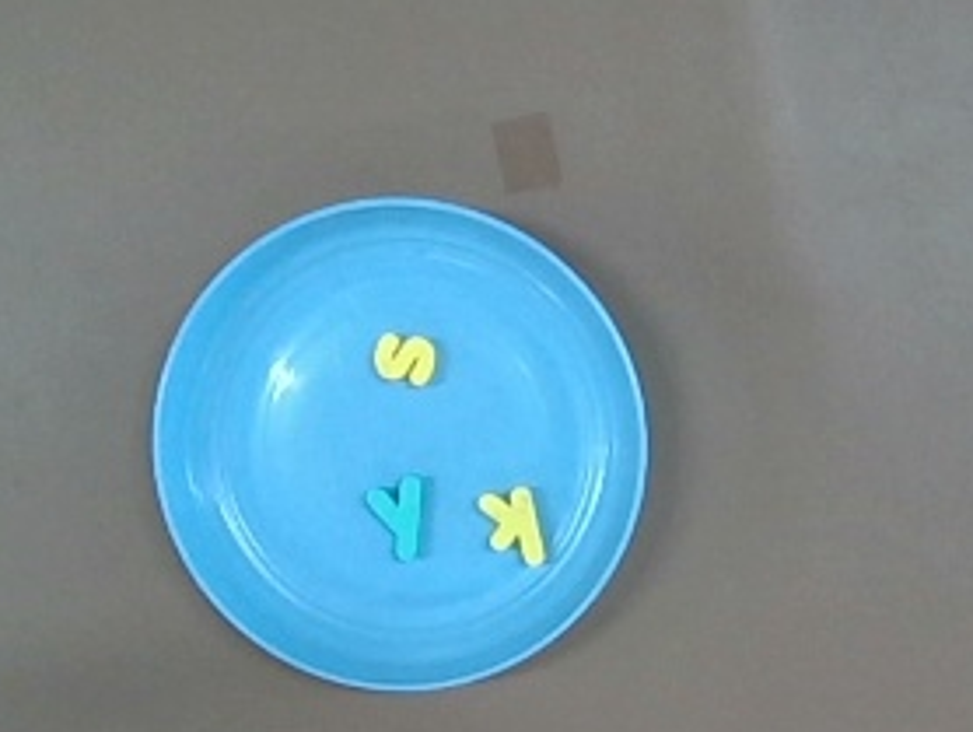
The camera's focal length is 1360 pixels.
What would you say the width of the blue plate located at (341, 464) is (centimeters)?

19.7 cm

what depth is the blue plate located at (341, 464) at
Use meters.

0.564 m

